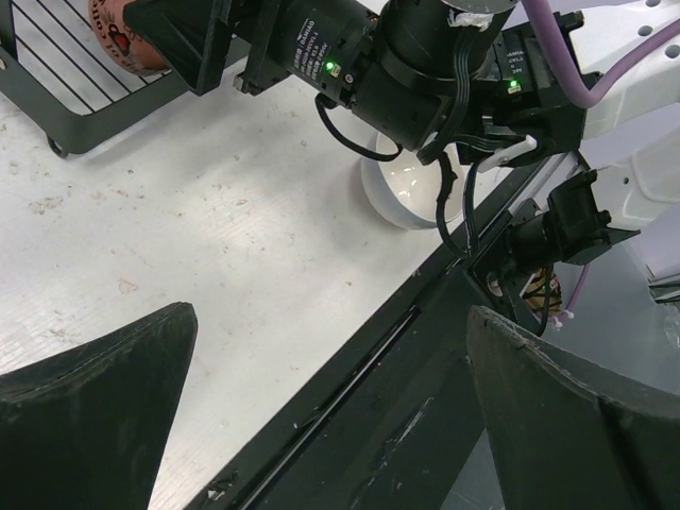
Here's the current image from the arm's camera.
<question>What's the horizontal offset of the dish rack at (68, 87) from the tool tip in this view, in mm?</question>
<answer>216 mm to the left.</answer>
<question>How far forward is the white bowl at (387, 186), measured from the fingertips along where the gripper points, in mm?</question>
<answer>244 mm.</answer>
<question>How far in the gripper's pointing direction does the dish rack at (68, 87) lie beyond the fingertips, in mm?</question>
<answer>247 mm.</answer>
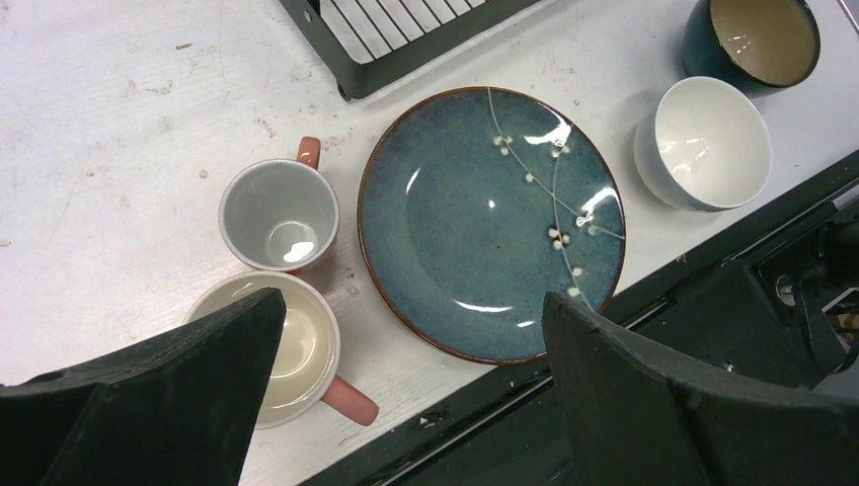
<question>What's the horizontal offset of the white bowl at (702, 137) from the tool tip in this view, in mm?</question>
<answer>261 mm to the right.</answer>
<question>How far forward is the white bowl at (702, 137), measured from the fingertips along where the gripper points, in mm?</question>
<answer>260 mm.</answer>
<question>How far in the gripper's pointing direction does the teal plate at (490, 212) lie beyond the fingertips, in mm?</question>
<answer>161 mm.</answer>
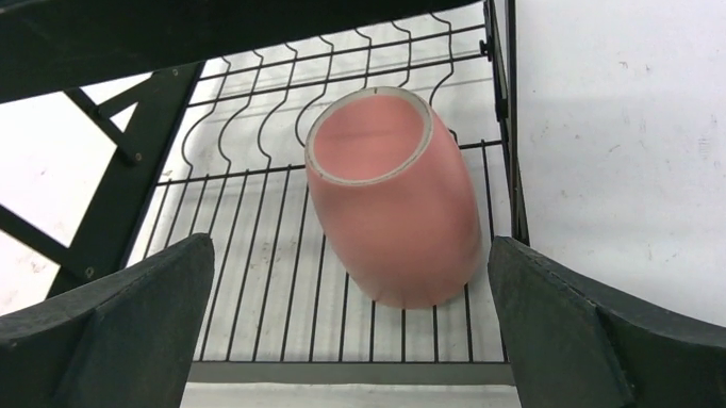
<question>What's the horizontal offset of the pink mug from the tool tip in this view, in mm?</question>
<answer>15 mm to the right.</answer>
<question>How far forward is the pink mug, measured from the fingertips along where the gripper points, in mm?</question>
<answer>38 mm.</answer>
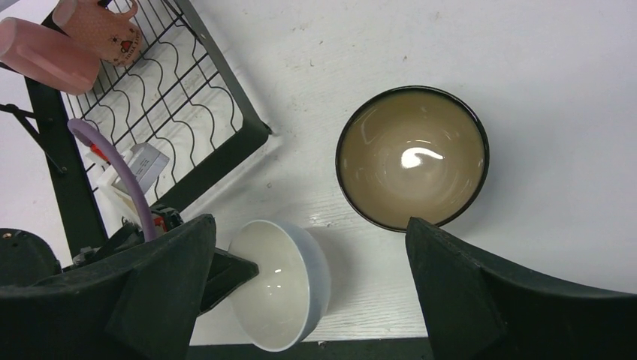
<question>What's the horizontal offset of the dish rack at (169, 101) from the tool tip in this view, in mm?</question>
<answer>203 mm to the left.</answer>
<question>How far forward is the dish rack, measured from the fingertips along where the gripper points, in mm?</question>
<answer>297 mm.</answer>
